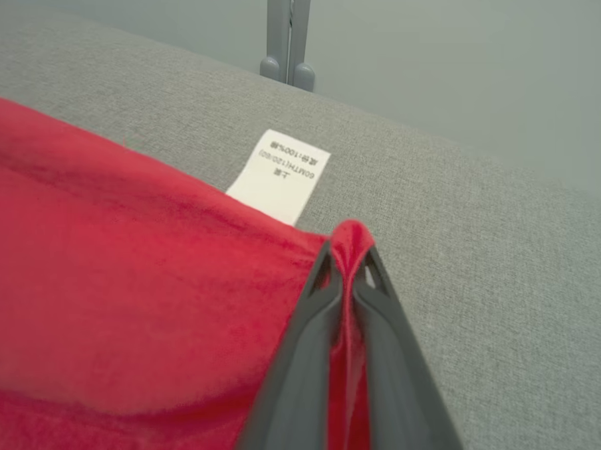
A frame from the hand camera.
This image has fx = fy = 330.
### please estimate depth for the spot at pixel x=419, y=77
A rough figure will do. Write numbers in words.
Five hundred fifty-nine millimetres

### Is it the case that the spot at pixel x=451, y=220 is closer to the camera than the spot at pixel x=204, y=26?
Yes

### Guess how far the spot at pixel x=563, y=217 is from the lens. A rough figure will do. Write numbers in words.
Two hundred fifty millimetres

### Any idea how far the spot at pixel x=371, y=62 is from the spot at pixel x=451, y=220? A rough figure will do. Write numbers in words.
Four hundred fifty-six millimetres

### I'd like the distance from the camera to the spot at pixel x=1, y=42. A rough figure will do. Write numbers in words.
Two hundred ninety-six millimetres

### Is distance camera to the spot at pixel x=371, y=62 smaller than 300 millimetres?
No

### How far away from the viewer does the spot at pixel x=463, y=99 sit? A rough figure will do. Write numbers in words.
Five hundred fifty-three millimetres

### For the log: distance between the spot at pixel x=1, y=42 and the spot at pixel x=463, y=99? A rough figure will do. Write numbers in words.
Six hundred ten millimetres

